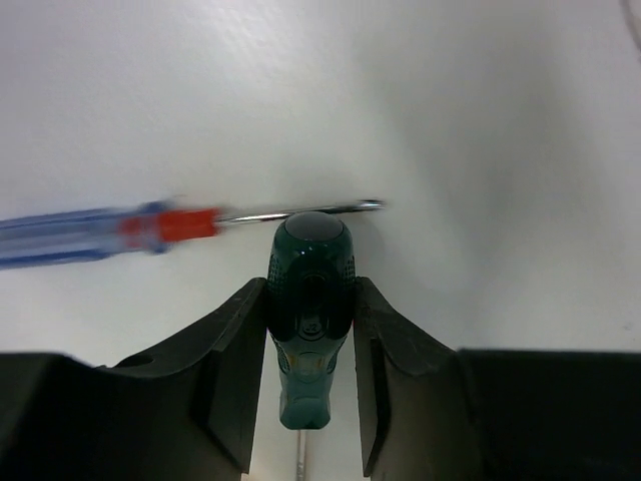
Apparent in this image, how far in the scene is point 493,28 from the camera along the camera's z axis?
0.416 ft

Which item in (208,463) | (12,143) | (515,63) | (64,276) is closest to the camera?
(208,463)

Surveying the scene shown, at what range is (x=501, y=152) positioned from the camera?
5.57 inches

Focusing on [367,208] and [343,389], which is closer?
[367,208]

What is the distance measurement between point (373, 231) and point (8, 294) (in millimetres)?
173

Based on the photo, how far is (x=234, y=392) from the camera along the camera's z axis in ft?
0.304

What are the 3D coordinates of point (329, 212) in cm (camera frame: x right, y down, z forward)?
(0.2, -1.3, 15.5)

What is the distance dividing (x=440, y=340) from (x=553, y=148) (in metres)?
0.090

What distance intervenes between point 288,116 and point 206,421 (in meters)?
0.107

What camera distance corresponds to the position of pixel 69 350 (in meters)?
0.193

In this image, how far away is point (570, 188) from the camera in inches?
5.69

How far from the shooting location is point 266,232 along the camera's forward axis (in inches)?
6.31

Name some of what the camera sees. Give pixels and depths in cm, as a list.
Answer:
- dark green screwdriver handle (310, 251): 11.8 cm
- red collar (188, 224): 15.7 cm

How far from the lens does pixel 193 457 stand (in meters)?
0.069

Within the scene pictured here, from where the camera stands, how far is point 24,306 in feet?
0.607

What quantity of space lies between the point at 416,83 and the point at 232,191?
0.259ft

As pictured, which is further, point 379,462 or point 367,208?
point 367,208

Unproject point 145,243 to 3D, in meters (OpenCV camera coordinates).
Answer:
(-0.073, -0.001, 0.160)
